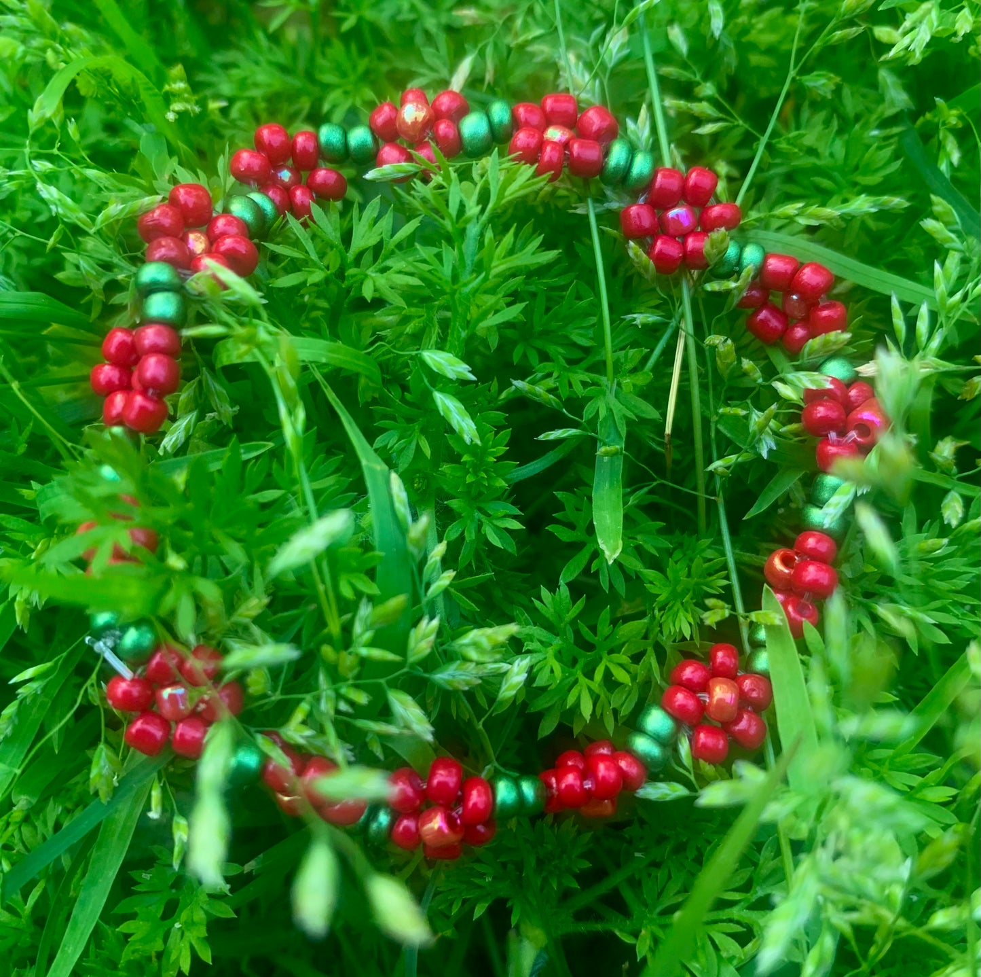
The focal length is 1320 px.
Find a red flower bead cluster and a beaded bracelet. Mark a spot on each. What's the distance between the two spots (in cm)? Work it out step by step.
Red flower bead cluster: pixel (174, 700), depth ~ 10.2 cm
Beaded bracelet: pixel (667, 247), depth ~ 11.7 cm
Gap across the image ~ 5.5 cm
Depth gap = 11.7 - 10.2 = 1.5 cm
Total distance = sqrt(gap across the image**2 + depth gap**2) = sqrt(5.5**2 + 1.5**2) = 5.7 cm
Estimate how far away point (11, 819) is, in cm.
10.9
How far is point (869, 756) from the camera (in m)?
0.107
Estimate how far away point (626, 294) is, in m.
0.123
